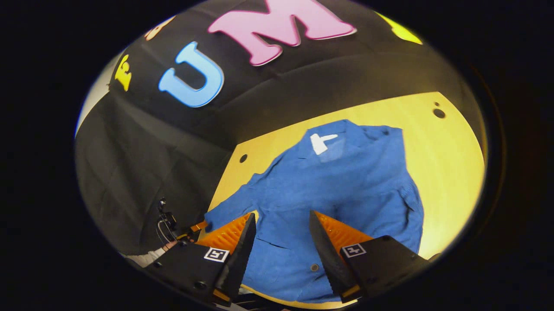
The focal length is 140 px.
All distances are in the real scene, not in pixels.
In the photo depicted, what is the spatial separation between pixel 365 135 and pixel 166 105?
2.984ft

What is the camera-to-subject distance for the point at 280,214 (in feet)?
1.192

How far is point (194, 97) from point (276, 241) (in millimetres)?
692

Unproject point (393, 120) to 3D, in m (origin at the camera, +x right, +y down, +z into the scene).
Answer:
(0.362, -0.136, 0.309)

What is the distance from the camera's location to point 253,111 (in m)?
0.577

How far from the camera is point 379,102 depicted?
383 millimetres

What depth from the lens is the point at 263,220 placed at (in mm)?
386

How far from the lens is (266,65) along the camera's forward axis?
359mm

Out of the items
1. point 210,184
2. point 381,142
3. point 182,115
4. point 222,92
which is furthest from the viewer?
point 210,184

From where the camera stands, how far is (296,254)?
10.07 inches

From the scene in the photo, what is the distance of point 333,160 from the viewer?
365 millimetres

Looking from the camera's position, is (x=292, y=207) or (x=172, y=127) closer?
(x=292, y=207)

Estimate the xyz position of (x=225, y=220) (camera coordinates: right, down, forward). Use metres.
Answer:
(-0.224, 0.298, 0.502)

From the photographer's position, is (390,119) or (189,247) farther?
(390,119)

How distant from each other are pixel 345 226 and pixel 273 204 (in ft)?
1.054

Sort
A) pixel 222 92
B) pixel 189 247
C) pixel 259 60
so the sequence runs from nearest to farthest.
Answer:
pixel 189 247
pixel 259 60
pixel 222 92

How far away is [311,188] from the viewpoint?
35.5cm

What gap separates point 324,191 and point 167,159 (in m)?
0.923

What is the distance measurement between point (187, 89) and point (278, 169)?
1.775 ft

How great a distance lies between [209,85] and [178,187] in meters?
0.803

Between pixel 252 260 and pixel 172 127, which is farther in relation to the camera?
pixel 172 127

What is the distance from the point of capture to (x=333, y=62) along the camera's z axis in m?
0.311

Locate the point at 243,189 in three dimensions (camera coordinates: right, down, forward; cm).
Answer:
(-14.4, 14.6, 54.7)
